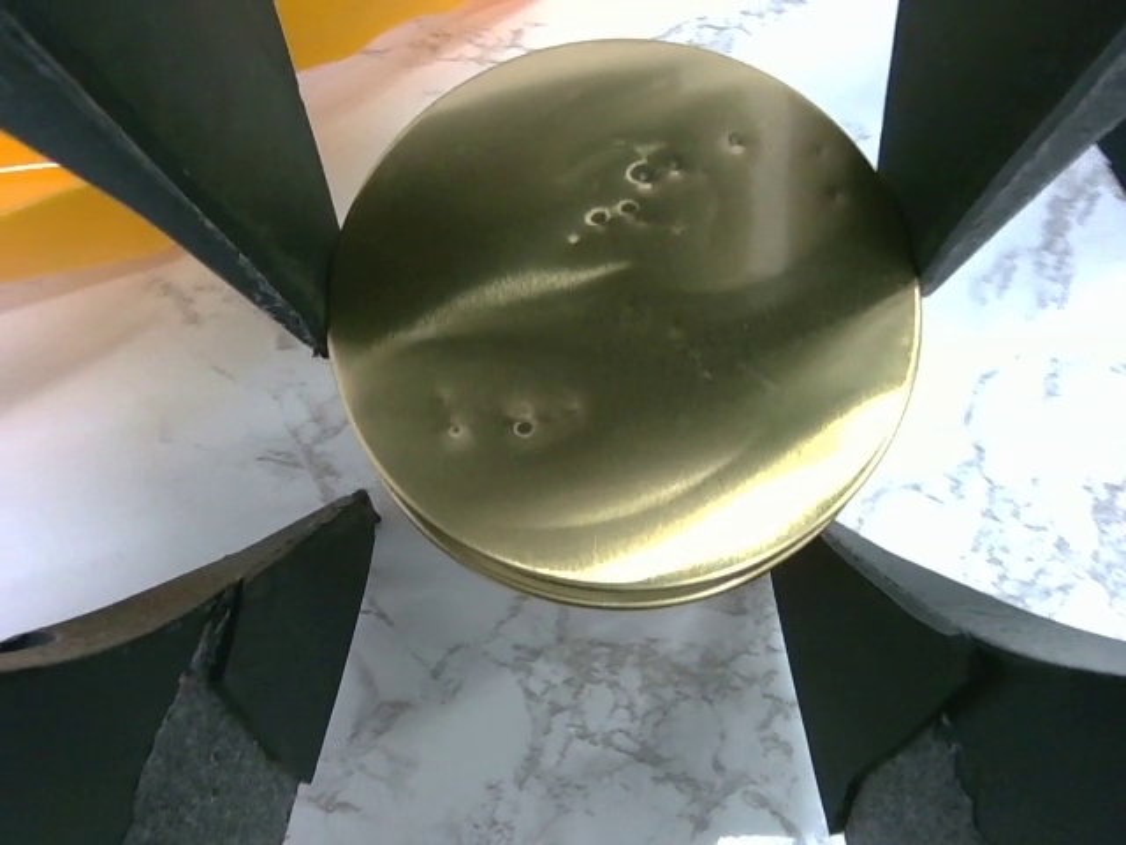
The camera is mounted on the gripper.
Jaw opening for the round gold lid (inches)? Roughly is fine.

3

